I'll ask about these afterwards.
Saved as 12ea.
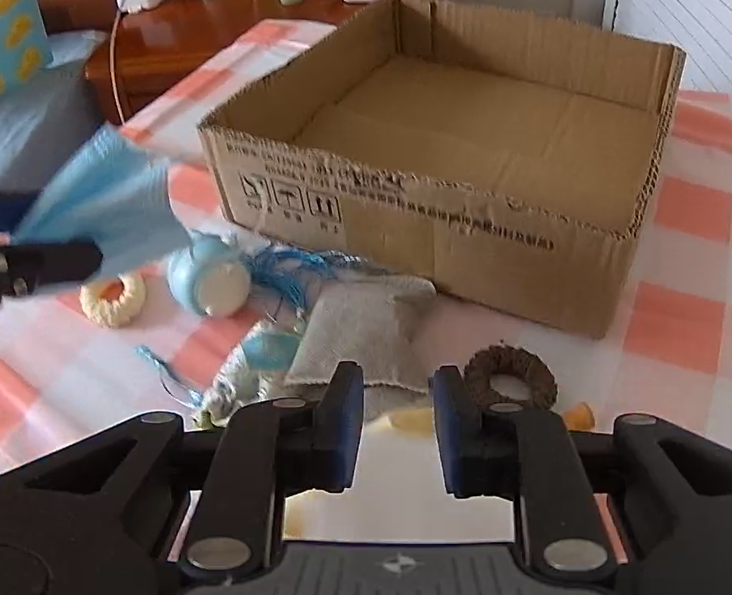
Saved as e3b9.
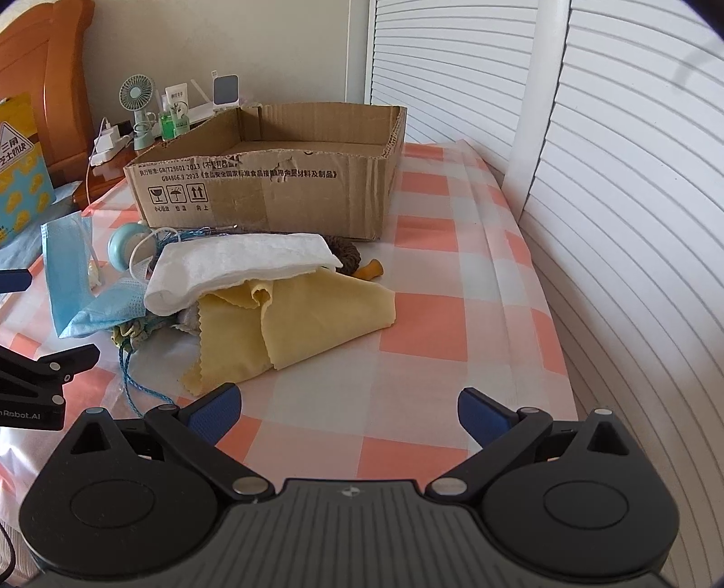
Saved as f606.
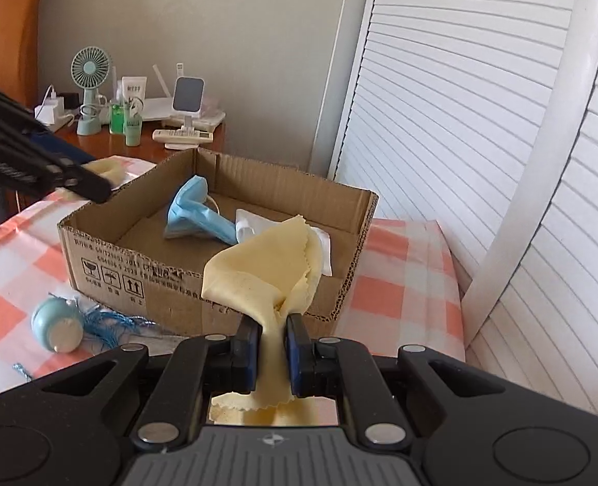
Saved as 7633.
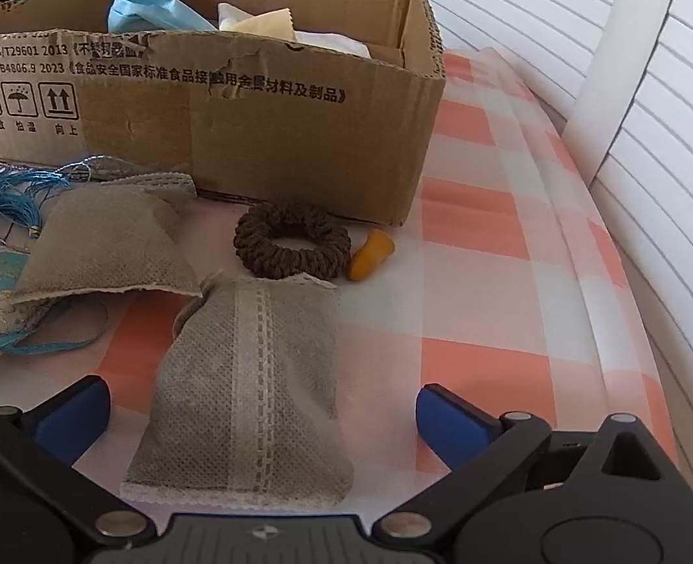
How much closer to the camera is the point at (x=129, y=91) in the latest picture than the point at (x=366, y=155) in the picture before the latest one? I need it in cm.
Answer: 72.6 cm
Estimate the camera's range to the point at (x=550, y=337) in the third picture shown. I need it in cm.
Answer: Roughly 30.7 cm
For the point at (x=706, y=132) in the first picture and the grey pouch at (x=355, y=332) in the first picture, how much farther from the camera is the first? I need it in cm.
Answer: Roughly 12.8 cm
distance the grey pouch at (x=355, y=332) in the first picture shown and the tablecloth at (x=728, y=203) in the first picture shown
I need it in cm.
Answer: Roughly 28.5 cm
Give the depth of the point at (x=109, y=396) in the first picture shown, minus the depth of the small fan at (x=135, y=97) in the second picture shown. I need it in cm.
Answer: -30.0 cm
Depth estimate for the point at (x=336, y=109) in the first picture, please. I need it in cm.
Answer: Roughly 45.5 cm
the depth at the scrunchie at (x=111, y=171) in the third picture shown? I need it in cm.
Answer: Roughly 24.4 cm
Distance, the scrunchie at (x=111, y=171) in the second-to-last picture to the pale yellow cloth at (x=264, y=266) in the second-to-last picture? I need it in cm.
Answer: Roughly 16.4 cm
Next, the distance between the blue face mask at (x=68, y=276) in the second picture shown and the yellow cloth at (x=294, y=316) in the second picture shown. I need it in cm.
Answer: Roughly 18.2 cm
